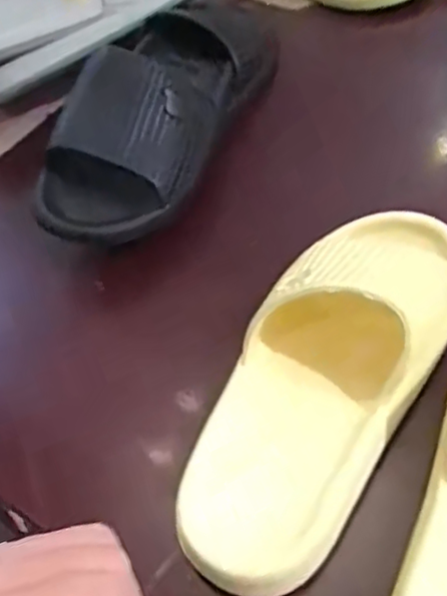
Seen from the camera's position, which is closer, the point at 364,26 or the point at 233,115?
the point at 233,115

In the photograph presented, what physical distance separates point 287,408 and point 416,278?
0.394 ft

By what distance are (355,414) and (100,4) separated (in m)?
0.457

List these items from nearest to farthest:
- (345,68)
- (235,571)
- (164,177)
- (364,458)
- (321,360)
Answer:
(235,571) → (364,458) → (321,360) → (164,177) → (345,68)

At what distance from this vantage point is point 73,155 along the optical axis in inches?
18.23

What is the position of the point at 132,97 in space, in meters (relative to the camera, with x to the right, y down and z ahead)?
(-0.068, -0.150, 0.485)

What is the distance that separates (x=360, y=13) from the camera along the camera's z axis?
688mm

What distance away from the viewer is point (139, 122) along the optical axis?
48.3cm

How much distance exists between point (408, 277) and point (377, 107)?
334 millimetres

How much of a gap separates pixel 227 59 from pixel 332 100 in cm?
13.1

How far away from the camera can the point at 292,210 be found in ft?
2.124

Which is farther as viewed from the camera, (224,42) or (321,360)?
(224,42)

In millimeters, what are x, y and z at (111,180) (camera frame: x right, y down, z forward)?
(-82, -86, 474)

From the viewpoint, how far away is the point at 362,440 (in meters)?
0.362

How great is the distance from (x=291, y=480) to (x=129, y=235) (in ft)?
0.704

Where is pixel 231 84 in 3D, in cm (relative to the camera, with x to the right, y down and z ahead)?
(0.6, -19.2, 59.0)

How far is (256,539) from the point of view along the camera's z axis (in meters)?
0.332

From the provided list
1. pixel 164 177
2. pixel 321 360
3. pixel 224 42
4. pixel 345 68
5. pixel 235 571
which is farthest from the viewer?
pixel 345 68

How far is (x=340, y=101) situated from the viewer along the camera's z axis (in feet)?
2.201

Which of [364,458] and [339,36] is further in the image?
[339,36]

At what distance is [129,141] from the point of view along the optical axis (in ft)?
1.574

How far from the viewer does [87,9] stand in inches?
23.80

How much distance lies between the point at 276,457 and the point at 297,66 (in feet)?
1.398
